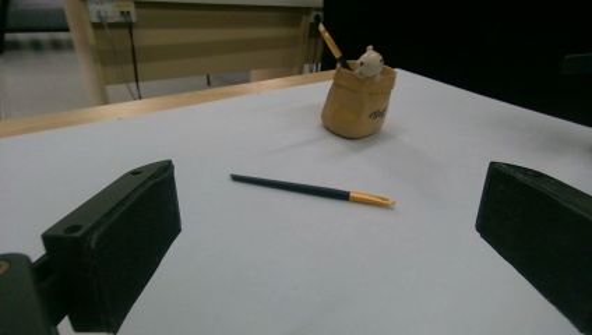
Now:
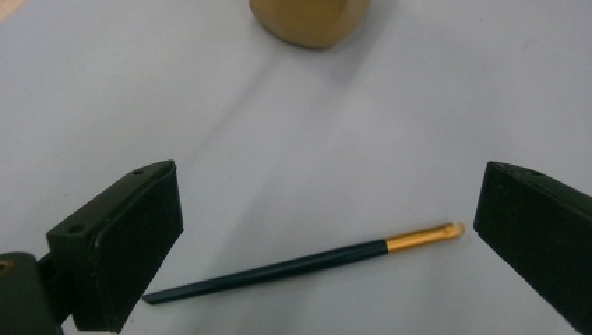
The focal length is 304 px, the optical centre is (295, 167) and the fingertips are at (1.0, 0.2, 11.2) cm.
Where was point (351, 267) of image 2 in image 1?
[328, 200]
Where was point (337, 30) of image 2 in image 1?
[358, 129]
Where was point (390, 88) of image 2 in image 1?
[379, 158]
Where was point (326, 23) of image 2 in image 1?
[353, 123]
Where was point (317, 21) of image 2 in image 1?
[349, 122]
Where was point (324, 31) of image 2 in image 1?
[352, 127]
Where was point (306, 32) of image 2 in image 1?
[343, 127]
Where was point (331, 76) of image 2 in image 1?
[351, 147]
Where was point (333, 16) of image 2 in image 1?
[354, 119]
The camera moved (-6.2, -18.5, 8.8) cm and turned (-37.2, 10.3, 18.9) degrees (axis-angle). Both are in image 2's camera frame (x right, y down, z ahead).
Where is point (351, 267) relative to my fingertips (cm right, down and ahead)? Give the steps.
Same point in image 1: (328, 200)
Lens distortion: small
Corrected for the turn = (328, 200) rotated by (37.2, -10.3, -18.9) degrees = (246, -17)
Shift in y = -17 - 267 = -284 px
Pixels from centre = -17 - 167 = -184 px
Depth = (focal length * move down - pixels from centre * move ahead) / shift = (304 * (-18.5) - (-184) * 8.8) / (-284) = (-5624 - (-1619.2)) / (-284) = -4004.8 / (-284) = 14.1 cm
Right of the camera = (x - centre x) * depth / focal length = (351 - 295) * 14.1 / 304 = 2.6 cm
Down from the camera = (y - centre y) * depth / focal length = (267 - 167) * 14.1 / 304 = 4.6 cm
Offset = (right, down, depth) - fingertips = (2.6, 4.6, 14.1) - (1.0, 0.2, 11.2) = (1.6, 4.4, 2.9) cm
Between the fingers? no
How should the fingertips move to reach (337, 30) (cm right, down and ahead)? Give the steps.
Same point in image 1: (358, 129)
Lens distortion: small
Corrected for the turn = (358, 129) rotated by (37.2, -10.3, -18.9) degrees = (252, -141)
Shift in y = -141 - 30 = -171 px
Pixels from centre = -141 - 167 = -308 px
Depth = (focal length * move down - pixels from centre * move ahead) / shift = (304 * (-18.5) - (-308) * 8.8) / (-171) = (-5624 - (-2710.4)) / (-171) = -2913.6 / (-171) = 17.0 cm
Right of the camera = (x - centre x) * depth / focal length = (337 - 295) * 17.0 / 304 = 2.3 cm
Down from the camera = (y - centre y) * depth / focal length = (30 - 167) * 17.0 / 304 = -7.7 cm
Offset = (right, down, depth) - fingertips = (2.3, -7.7, 17.0) - (1.0, 0.2, 11.2) = (1.3, -7.9, 5.8) cm
Between the fingers? no
